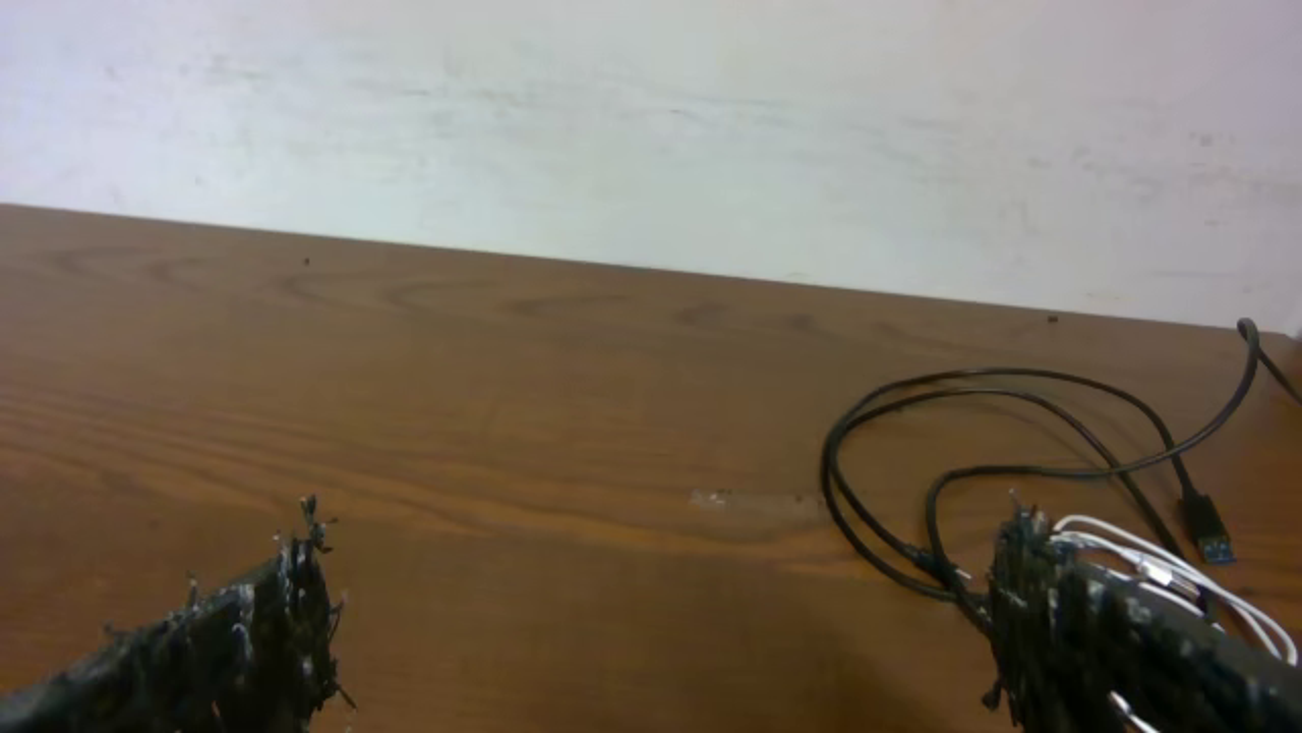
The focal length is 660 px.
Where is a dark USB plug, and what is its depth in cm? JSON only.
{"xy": [1205, 526], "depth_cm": 35.3}
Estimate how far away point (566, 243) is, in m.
0.608
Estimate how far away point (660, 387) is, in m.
0.443
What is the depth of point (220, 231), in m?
0.623
